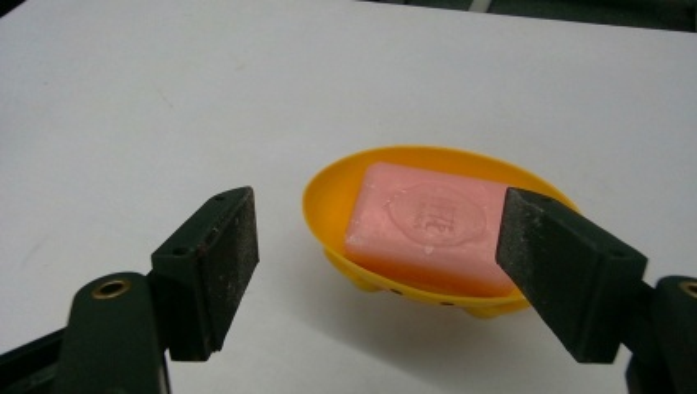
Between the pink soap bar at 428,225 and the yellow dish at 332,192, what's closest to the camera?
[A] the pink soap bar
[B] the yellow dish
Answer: A
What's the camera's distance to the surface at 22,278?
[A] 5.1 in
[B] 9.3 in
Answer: B
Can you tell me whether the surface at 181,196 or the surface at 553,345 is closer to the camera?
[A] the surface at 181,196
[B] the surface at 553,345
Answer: B
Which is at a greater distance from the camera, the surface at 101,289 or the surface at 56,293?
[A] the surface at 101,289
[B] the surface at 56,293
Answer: B
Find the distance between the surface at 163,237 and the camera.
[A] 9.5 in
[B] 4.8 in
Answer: A
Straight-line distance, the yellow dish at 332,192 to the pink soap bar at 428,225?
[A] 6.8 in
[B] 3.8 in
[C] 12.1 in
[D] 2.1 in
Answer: D
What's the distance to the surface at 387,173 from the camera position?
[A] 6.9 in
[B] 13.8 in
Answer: A
